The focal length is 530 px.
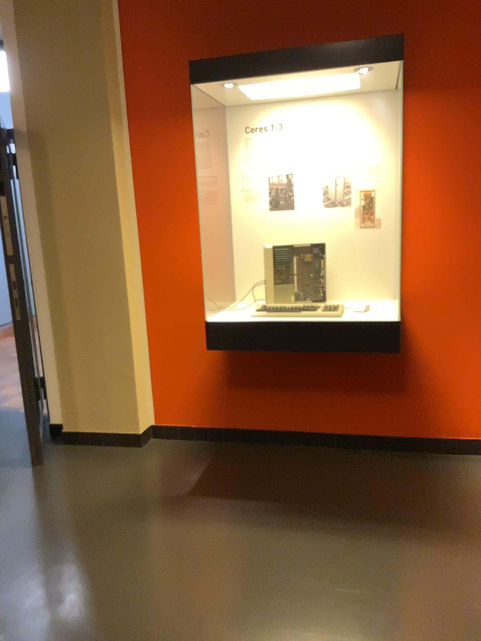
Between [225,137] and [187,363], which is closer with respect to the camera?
[225,137]

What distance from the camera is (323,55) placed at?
233 centimetres

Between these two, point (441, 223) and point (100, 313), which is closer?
point (441, 223)

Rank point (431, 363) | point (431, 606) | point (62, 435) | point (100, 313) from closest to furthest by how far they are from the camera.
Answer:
point (431, 606), point (431, 363), point (100, 313), point (62, 435)

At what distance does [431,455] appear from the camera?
2988mm

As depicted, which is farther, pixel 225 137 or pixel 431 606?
pixel 225 137

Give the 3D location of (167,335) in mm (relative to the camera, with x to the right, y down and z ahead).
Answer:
(-447, 138, 3334)

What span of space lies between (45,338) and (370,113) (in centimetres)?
241

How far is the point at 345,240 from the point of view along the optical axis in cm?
239

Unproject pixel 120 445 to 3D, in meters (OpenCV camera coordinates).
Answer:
(-0.76, 0.84, 3.38)

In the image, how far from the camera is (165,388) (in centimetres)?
341

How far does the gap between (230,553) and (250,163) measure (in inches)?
78.7

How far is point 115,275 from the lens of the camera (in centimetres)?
321

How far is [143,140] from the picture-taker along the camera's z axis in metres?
3.16

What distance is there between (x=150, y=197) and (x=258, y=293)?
0.88m

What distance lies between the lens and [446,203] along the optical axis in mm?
2809

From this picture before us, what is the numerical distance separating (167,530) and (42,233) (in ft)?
6.50

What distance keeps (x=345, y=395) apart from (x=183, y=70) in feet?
6.82

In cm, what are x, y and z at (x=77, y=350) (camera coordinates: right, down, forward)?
(-102, 23, 336)

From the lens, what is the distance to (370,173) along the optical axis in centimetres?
231

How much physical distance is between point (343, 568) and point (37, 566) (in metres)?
1.25

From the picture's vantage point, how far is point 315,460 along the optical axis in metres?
3.02

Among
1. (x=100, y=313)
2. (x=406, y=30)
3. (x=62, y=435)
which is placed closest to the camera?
(x=406, y=30)
